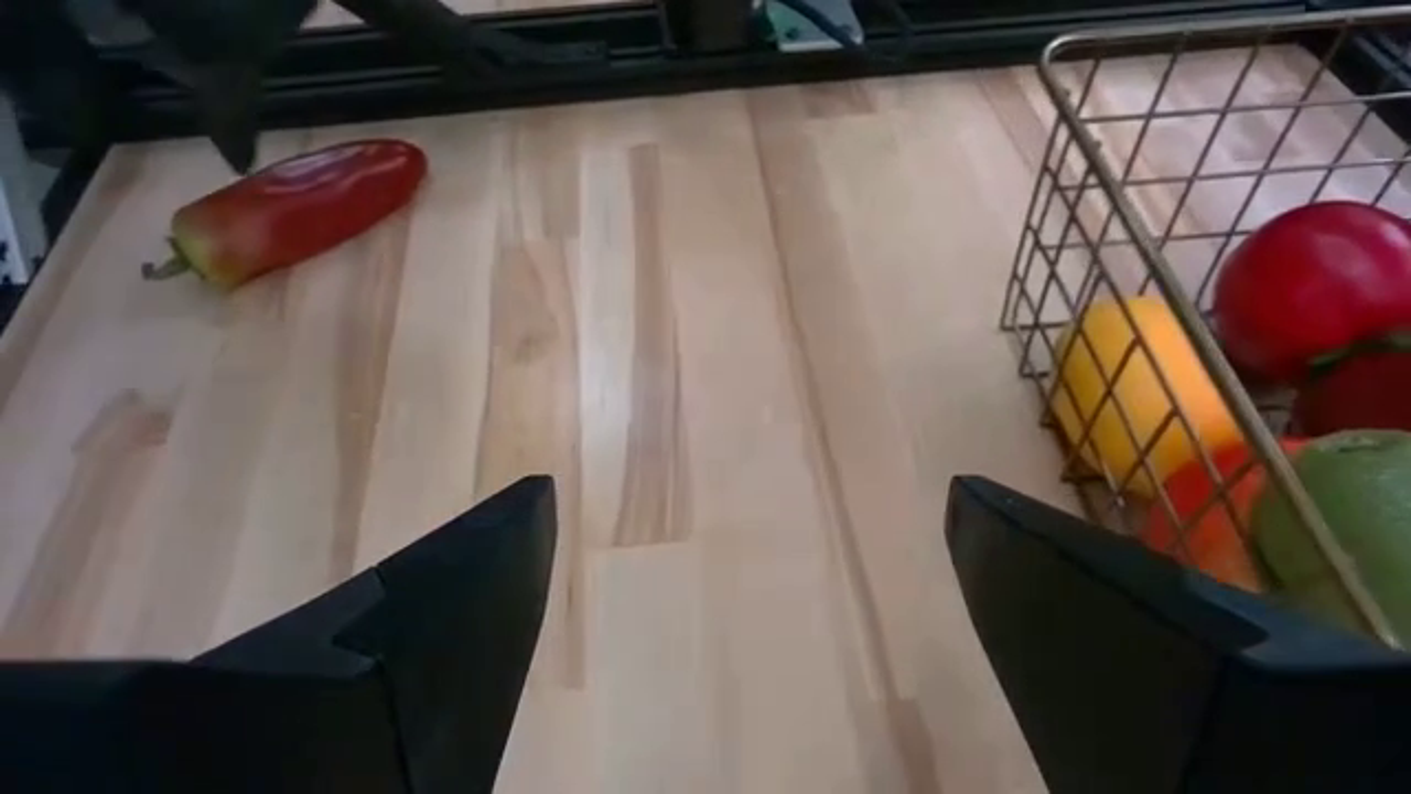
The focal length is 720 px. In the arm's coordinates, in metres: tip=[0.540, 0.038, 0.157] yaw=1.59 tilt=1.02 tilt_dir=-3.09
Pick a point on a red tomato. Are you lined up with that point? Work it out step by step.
Red tomato: at (1315, 274)
Spot straight below the gripper: (759, 743)
Gap right in the picture ~ 0.207 m
Gap up in the picture ~ 0.140 m
Picture right, in the arm's axes = (cos(yaw), sin(yaw)) = (cos(1.59), sin(1.59)) = (-0.019, 1.000)
Picture up, in the arm's axes = (-sin(yaw), cos(yaw)) = (-1.000, -0.019)
Move = gap right * picture right + gap up * picture up = 0.207 * (-0.019, 1.000) + 0.140 * (-1.000, -0.019) = (-0.144, 0.204) m
Goal = tip + move = (0.540, 0.038) + (-0.144, 0.204) = (0.396, 0.242) m
Distance to move = sqrt((-0.144)**2 + 0.204**2) = 0.250 m
Lined up (within 0.02 m)? 0.250 >= 0.02, so no
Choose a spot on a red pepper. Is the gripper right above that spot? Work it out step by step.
Red pepper: at (305, 201)
Spot straight below the gripper: (759, 743)
Gap right in the picture ~ -0.209 m
Gap up in the picture ~ 0.231 m
Picture right, in the arm's axes = (cos(yaw), sin(yaw)) = (cos(1.59), sin(1.59)) = (-0.019, 1.000)
Picture up, in the arm's axes = (-sin(yaw), cos(yaw)) = (-1.000, -0.019)
Move = gap right * picture right + gap up * picture up = -0.209 * (-0.019, 1.000) + 0.231 * (-1.000, -0.019) = (-0.227, -0.213) m
Goal = tip + move = (0.540, 0.038) + (-0.227, -0.213) = (0.313, -0.175) m
Distance to move = sqrt((-0.227)**2 + (-0.213)**2) = 0.311 m
Lined up (within 0.02 m)? 0.311 >= 0.02, so no
